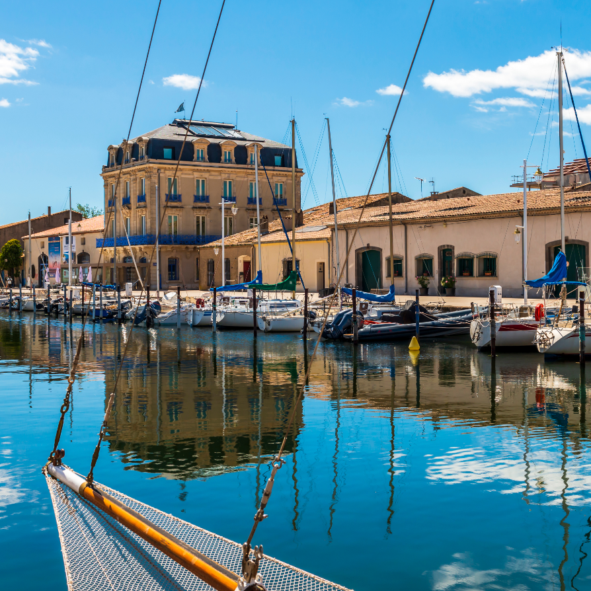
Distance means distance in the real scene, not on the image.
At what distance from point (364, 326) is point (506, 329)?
7.10 meters

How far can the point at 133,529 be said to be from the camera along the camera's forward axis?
7.42 meters

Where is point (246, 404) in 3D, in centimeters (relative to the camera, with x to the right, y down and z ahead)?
(-127, 287, 2043)

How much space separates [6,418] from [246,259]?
43879 millimetres

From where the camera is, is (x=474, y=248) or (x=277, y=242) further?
(x=277, y=242)

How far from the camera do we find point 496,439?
15905 mm

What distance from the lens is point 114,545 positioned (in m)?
8.07

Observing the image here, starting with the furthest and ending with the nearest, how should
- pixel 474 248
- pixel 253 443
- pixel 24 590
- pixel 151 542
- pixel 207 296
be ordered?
pixel 207 296 > pixel 474 248 > pixel 253 443 > pixel 24 590 > pixel 151 542

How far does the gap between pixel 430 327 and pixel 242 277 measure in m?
28.5

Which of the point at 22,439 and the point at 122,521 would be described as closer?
the point at 122,521

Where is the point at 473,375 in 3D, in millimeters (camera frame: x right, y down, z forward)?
(5916, 2666, 25677)

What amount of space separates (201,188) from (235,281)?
415 inches

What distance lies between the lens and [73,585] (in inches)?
284

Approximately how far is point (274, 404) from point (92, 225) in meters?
63.9

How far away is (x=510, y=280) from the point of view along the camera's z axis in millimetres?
41315

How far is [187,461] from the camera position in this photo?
14.3m

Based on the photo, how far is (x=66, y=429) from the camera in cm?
1710

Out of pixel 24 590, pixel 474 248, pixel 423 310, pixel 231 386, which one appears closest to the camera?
pixel 24 590

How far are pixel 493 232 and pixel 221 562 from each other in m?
37.0

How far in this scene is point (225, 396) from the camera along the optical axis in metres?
21.9

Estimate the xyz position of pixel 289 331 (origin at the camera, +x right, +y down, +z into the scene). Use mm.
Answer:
(-287, 1870, 40434)

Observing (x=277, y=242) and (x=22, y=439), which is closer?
(x=22, y=439)

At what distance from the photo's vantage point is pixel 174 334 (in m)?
42.3
